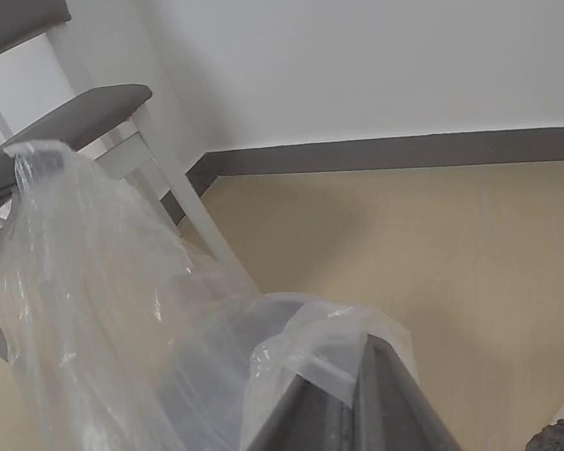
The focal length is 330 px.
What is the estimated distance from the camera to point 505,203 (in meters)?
0.57

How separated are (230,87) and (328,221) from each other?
430 millimetres

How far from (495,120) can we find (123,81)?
0.89 metres

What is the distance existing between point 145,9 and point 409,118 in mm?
741

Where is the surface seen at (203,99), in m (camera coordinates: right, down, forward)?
(-0.229, -0.343, 0.883)

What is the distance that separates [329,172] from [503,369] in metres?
0.63

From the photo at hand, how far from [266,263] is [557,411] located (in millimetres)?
579

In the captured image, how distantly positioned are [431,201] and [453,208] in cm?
5.5

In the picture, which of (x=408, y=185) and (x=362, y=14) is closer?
(x=362, y=14)

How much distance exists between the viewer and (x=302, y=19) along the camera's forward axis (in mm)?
610

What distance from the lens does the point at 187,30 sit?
2.440 feet

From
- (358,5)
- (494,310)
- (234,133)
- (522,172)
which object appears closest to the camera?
(494,310)

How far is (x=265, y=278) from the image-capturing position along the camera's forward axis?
0.69m

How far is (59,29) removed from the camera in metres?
0.56

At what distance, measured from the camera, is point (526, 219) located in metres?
0.52

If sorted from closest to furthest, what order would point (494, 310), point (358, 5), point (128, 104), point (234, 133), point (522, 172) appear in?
point (128, 104) → point (494, 310) → point (358, 5) → point (522, 172) → point (234, 133)

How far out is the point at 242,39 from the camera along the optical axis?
70.1cm

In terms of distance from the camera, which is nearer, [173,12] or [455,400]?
[455,400]

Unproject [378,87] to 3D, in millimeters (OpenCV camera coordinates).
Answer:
(203, -298, 652)

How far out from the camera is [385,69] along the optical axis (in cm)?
61.6

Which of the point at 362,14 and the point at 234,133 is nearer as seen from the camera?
the point at 362,14

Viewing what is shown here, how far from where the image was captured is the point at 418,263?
1.879 ft

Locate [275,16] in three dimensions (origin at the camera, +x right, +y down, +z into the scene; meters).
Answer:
(-0.028, -0.444, 0.630)
